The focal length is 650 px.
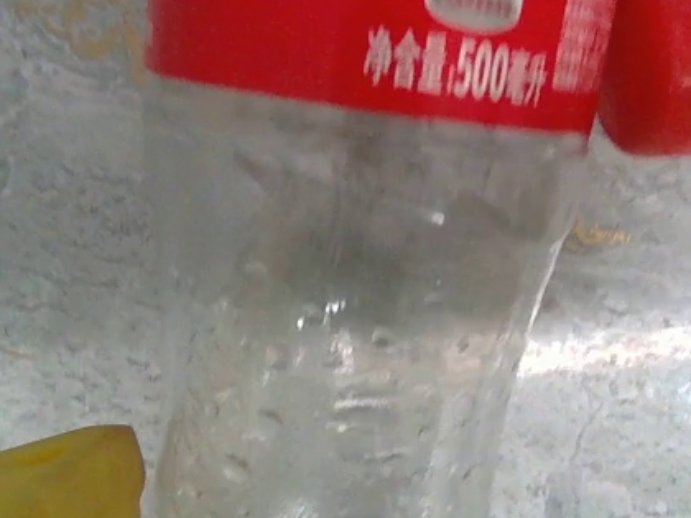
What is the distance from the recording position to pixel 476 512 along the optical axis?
0.480ft

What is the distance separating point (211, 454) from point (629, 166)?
0.105 m

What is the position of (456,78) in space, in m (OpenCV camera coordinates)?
(0.011, -0.019, 0.065)

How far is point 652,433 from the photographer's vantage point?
0.139 meters

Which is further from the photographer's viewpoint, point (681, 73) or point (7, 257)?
point (7, 257)

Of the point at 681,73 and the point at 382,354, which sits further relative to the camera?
the point at 382,354

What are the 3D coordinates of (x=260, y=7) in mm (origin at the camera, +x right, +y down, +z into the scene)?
(-8, -25, 64)

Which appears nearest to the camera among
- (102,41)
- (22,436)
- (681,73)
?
(681,73)

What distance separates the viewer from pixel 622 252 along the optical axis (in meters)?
0.128

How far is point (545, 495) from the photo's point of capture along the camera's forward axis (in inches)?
5.67

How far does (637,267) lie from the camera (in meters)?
0.129

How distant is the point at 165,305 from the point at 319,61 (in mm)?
85

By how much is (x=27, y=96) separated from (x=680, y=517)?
0.165 metres

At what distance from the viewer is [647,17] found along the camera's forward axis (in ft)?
0.256

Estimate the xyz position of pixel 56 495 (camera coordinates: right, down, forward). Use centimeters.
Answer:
(-3.3, 2.7, 8.0)

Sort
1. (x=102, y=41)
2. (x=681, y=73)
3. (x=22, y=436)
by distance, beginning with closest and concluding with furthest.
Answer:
(x=681, y=73) → (x=102, y=41) → (x=22, y=436)

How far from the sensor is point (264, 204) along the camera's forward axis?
12.3 centimetres

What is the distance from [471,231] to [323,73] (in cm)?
6.5

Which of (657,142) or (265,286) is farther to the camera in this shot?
(265,286)

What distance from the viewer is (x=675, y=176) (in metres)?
0.123

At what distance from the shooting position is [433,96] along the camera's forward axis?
0.066 meters
